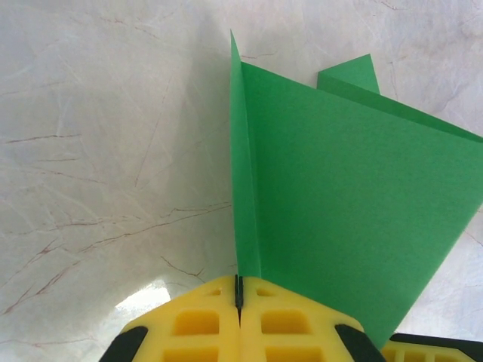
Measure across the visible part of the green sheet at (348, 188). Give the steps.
True span ~ 8.0 cm
Edge pixels: (230, 126), (453, 243)
Apparent span = sqrt((453 - 230)**2 + (243 - 126)**2) = 252 px
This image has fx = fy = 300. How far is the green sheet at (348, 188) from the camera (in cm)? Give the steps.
Depth = focal length * true span / apparent span = 300 * 8.0 / 252 = 9.5 cm
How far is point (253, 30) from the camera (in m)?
0.10
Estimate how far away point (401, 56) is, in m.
0.14
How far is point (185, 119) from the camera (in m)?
0.10
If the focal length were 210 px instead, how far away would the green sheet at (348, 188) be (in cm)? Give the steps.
Depth = focal length * true span / apparent span = 210 * 8.0 / 252 = 6.7 cm
